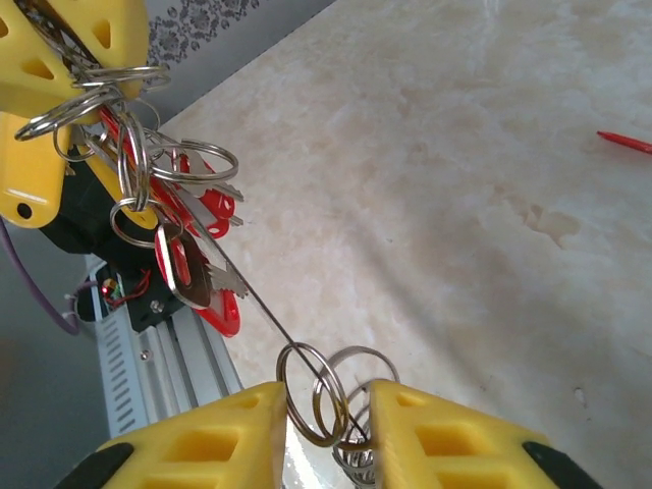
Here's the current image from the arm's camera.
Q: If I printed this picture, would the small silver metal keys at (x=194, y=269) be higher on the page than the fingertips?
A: Yes.
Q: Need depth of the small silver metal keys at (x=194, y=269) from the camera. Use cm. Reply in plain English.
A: Depth: 11.7 cm.
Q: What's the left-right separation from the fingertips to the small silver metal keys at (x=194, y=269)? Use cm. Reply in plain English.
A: Looks like 3.9 cm to the left.
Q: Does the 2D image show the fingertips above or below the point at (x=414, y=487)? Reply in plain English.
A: The fingertips appear above the point at (x=414, y=487) in the 2D image.
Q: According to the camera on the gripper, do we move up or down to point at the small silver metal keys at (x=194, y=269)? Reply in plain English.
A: I'd say up.
